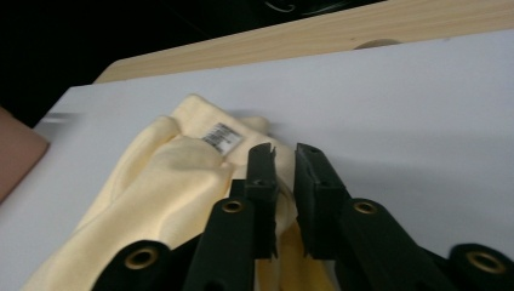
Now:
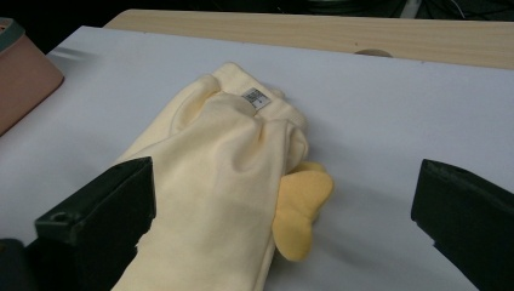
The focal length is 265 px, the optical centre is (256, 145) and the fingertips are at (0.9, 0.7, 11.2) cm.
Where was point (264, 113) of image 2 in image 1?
[235, 157]
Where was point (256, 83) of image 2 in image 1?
[223, 115]
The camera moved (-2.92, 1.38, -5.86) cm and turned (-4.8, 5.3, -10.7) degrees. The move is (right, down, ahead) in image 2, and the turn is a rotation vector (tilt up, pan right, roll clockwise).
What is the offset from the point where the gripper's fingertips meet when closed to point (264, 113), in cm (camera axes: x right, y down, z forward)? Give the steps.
Same point in image 1: (235, 157)
Lens distortion: small
Corrected for the turn = (235, 157) rotated by (4.8, -5.3, 10.7) degrees = (210, 128)
Shift in x = 210 - 264 = -54 px
Pixels from centre = 210 - 256 = -46 px
Depth = (focal length * move right - pixels from centre * move ahead) / shift = (265 * (-2.92) - (-46) * (-5.86)) / (-54) = (-773.8 - 269.56) / (-54) = -1043.36 / (-54) = 19.3 cm
Right of the camera = (x - centre x) * depth / focal length = (264 - 256) * 19.3 / 265 = 0.6 cm
Down from the camera = (y - centre y) * depth / focal length = (113 - 145) * 19.3 / 265 = -2.3 cm
From the fingertips = (right, down, depth) - fingertips = (0.6, -2.3, 19.3) - (0.9, 0.7, 11.2) = (-0.3, -3.0, 8.1) cm
Between the fingers? no
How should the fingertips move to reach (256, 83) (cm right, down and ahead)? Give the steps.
Same point in image 1: (223, 115)
Lens distortion: small
Corrected for the turn = (223, 115) rotated by (4.8, -5.3, 10.7) degrees = (206, 84)
Shift in x = 206 - 256 = -50 px
Pixels from centre = 206 - 256 = -50 px
Depth = (focal length * move right - pixels from centre * move ahead) / shift = (265 * (-2.92) - (-50) * (-5.86)) / (-50) = (-773.8 - 293) / (-50) = -1066.8 / (-50) = 21.3 cm
Right of the camera = (x - centre x) * depth / focal length = (256 - 256) * 21.3 / 265 = 0.0 cm
Down from the camera = (y - centre y) * depth / focal length = (83 - 145) * 21.3 / 265 = -5.0 cm
From the fingertips = (right, down, depth) - fingertips = (0.0, -5.0, 21.3) - (0.9, 0.7, 11.2) = (-0.9, -5.7, 10.1) cm
Between the fingers? no
